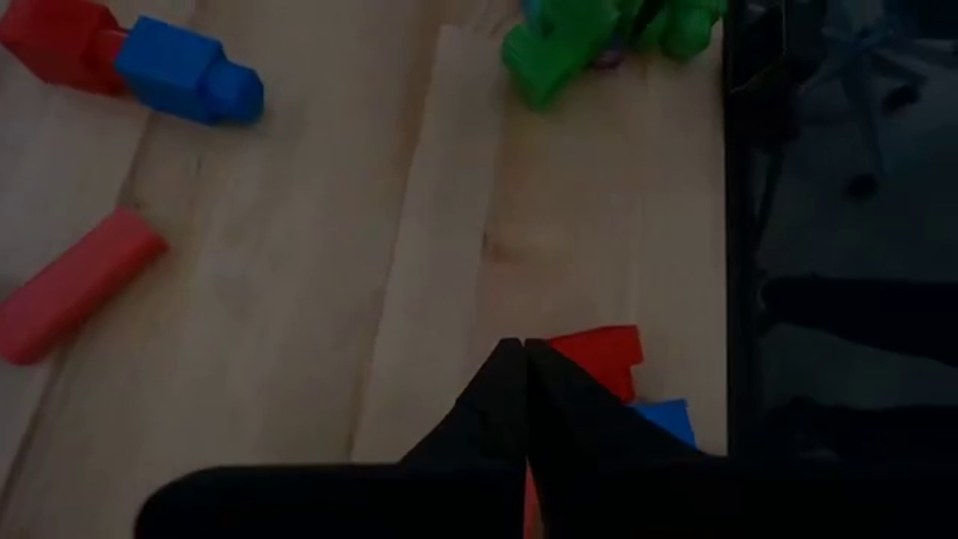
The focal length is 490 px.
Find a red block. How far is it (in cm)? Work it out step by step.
Pixel: (62, 297)
Opposite edges: (53, 263), (93, 311)
Apparent size = √((93 − 53)² + (311 − 263)²) = 62 px
Actual size ≈ 2.7 cm
Depth = focal length × actual size ÷ apparent size = 490 × 2.7 ÷ 62 = 21.3 cm
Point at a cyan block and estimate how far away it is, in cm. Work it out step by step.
Pixel: (177, 72)
Opposite edges: (179, 115), (205, 35)
Apparent size = √((205 − 179)² + (115 − 35)²) = 84 px
Actual size ≈ 4.3 cm
Depth = focal length × actual size ÷ apparent size = 490 × 4.3 ÷ 84 = 25.1 cm
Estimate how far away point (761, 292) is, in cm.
29.5
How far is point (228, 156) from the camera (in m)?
0.26
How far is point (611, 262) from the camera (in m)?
0.28
